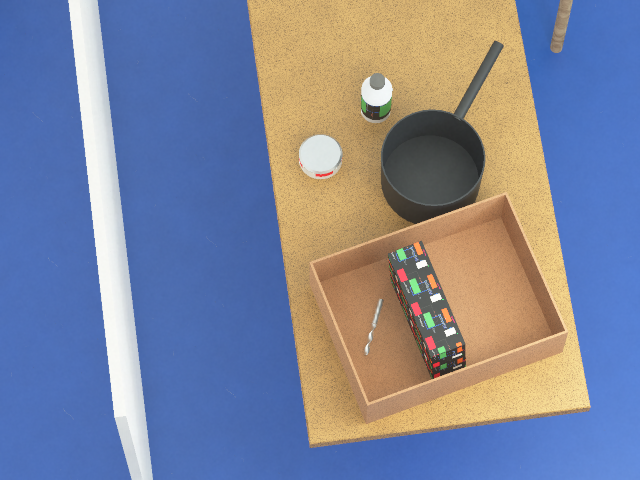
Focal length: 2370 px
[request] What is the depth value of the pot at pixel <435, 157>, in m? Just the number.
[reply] 4.7
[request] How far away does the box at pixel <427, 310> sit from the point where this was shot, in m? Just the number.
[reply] 4.4
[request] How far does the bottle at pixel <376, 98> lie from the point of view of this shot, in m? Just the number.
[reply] 4.6
